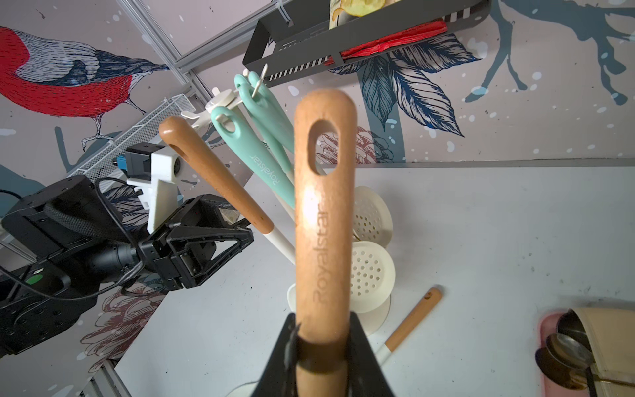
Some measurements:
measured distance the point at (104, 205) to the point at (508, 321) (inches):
22.0
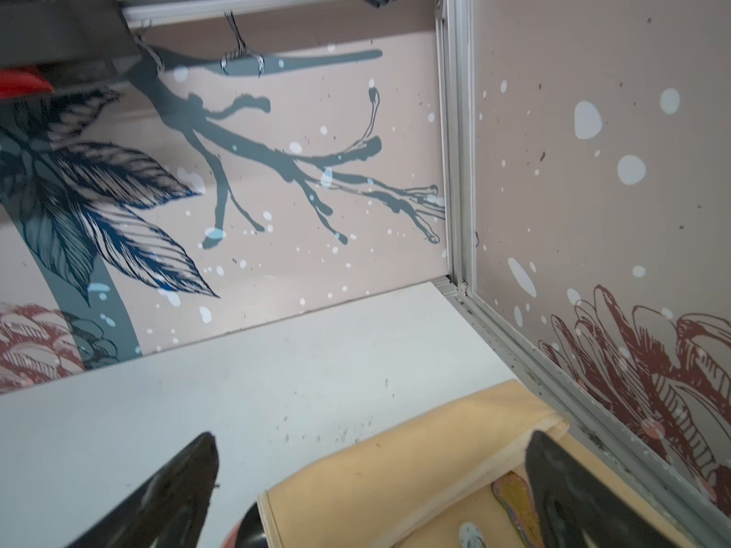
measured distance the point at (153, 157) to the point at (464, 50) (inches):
18.5
